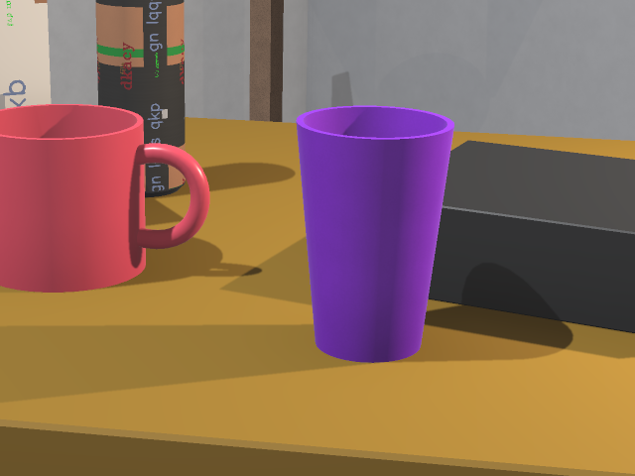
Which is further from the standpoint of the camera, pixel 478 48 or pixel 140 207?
pixel 478 48

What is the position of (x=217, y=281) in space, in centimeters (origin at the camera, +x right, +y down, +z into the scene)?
(-5.1, 2.2, 70.0)

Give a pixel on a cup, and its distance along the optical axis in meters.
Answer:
(371, 224), 0.574 meters

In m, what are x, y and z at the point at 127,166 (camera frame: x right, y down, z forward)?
(-0.094, -0.036, 0.682)

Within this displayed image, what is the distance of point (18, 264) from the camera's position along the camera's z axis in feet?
2.219

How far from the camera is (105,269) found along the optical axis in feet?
2.246

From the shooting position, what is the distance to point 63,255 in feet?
2.209

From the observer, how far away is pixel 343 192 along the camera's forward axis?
0.572 metres

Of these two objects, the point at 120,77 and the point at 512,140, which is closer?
the point at 120,77

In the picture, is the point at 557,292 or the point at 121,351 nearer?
the point at 121,351

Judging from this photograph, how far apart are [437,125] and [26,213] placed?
8.14 inches

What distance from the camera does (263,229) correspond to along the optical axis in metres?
0.788

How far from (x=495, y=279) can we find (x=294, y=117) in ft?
12.771

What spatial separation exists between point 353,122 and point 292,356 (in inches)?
4.29

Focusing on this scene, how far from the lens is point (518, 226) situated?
0.649 meters

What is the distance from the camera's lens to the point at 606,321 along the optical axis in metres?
0.643

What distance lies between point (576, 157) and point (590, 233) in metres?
0.138

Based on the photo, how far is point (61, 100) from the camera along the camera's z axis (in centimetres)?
390.5
